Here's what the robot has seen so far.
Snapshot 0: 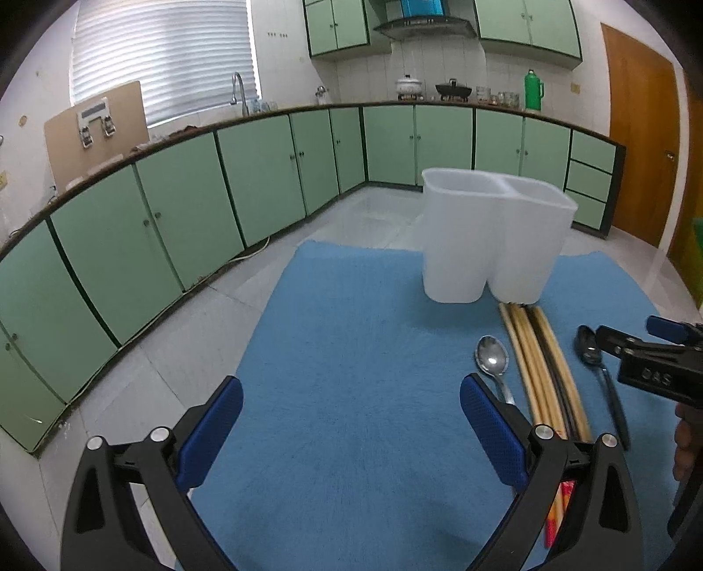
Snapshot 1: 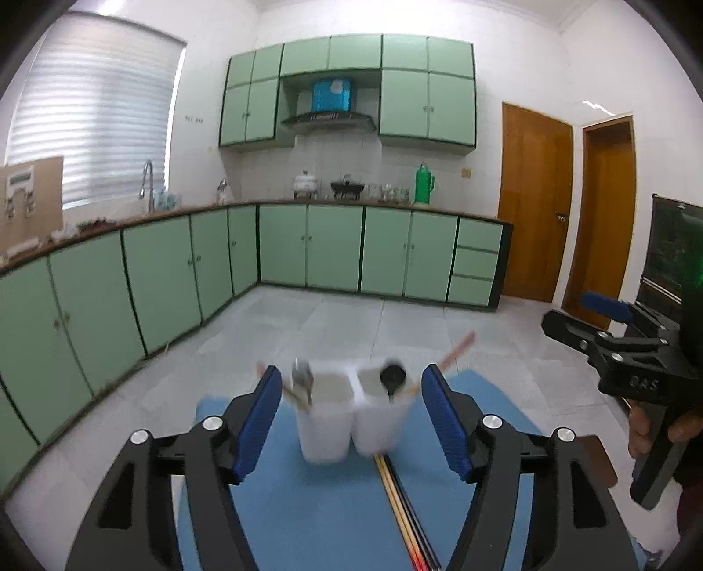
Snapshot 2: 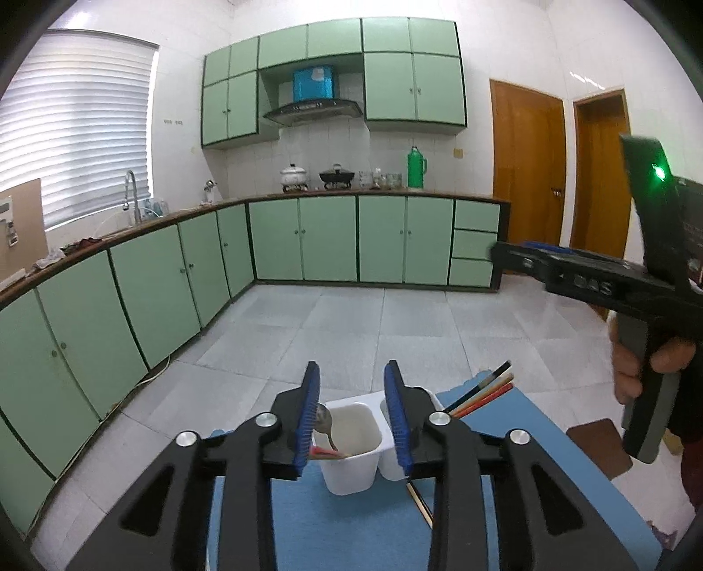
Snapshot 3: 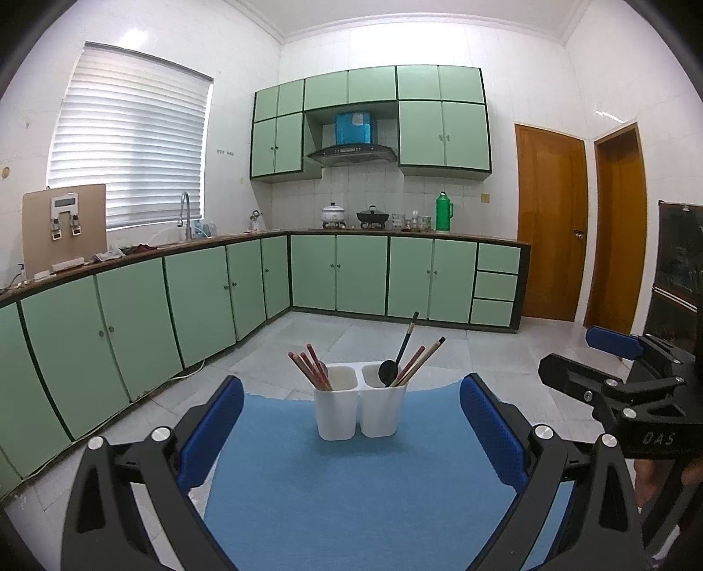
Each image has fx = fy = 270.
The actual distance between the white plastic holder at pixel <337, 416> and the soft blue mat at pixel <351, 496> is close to 13.4 centimetres.
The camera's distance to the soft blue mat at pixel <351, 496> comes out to 30.9 centimetres.
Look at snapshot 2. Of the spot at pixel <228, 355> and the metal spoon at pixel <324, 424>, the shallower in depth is the metal spoon at pixel <324, 424>.
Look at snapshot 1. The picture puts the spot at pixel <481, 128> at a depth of 196.8 centimetres.
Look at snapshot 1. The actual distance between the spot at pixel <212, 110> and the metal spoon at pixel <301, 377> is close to 274.5 centimetres.
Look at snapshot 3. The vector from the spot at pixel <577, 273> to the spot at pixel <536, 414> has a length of 199.9 centimetres.
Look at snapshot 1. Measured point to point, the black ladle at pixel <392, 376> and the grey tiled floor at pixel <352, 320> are 153.3 centimetres apart.
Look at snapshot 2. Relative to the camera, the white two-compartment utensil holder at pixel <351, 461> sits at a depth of 22.7 centimetres.
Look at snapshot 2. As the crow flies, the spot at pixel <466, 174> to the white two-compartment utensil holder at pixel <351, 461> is 255.7 centimetres.
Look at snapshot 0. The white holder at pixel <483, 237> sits 20.4 centimetres from the camera.
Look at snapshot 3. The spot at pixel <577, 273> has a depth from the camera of 210.8 centimetres.
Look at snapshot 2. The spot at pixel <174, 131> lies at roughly 158.9 centimetres from the camera.
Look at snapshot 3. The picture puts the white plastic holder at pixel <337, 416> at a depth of 39.8 centimetres.
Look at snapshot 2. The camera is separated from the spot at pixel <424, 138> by 207.6 centimetres.
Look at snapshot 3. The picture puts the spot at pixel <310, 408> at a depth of 51.2 centimetres.
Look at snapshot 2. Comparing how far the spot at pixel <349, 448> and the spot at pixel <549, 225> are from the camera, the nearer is the spot at pixel <349, 448>.
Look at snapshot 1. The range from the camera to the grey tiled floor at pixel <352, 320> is 186.6 centimetres.
